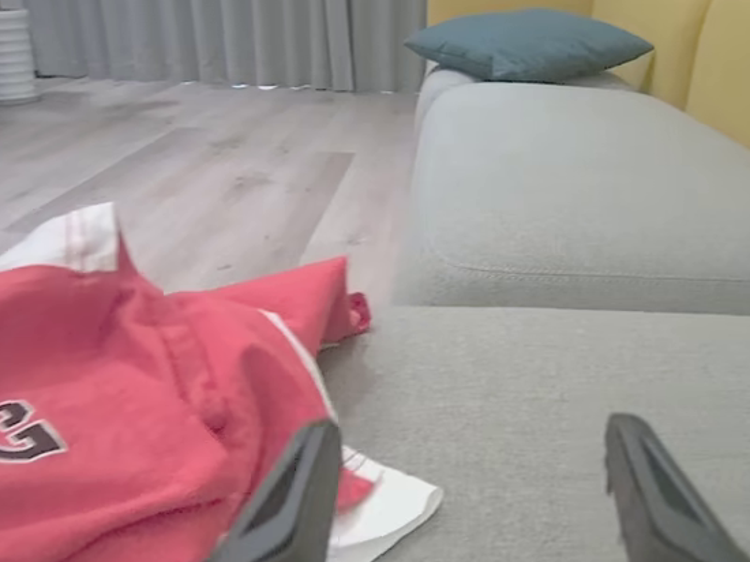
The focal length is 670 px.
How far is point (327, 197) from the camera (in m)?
1.893
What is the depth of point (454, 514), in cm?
27.5
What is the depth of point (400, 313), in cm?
45.9
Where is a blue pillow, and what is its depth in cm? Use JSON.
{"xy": [527, 45], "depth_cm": 158.1}
